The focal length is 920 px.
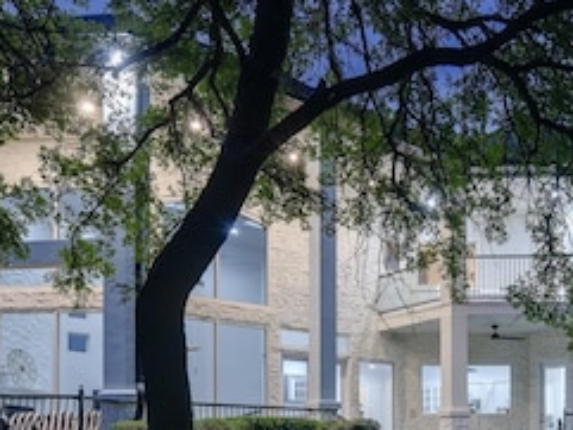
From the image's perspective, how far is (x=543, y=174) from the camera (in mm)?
8256

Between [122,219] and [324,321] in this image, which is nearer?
[122,219]

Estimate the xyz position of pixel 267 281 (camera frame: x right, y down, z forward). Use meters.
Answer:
(-0.37, 1.42, 19.89)

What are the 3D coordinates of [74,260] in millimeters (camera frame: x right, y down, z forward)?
(-1846, 424, 8780)

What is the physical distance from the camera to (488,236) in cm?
905

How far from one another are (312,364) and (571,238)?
752cm

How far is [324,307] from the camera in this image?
1739 centimetres

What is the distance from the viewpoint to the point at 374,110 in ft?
30.0

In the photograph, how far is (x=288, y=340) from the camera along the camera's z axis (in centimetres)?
2008

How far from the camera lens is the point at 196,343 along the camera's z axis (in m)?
18.1

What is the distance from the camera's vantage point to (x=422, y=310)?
65.3 feet

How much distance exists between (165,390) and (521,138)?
415 centimetres

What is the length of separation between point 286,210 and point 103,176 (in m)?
1.75

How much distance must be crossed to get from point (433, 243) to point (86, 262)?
327 cm

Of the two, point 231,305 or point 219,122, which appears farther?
point 231,305

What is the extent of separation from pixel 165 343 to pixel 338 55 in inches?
174

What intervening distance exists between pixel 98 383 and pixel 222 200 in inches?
533

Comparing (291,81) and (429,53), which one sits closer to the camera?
(429,53)

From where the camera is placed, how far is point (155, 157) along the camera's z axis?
9.89 meters

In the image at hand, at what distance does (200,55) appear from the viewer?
29.0 ft

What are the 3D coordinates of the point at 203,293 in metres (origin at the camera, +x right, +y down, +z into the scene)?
(-1.56, 1.54, 18.42)

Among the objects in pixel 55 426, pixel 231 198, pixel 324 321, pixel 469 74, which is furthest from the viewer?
pixel 324 321

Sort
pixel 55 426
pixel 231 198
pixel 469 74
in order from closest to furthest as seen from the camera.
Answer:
pixel 231 198 → pixel 469 74 → pixel 55 426
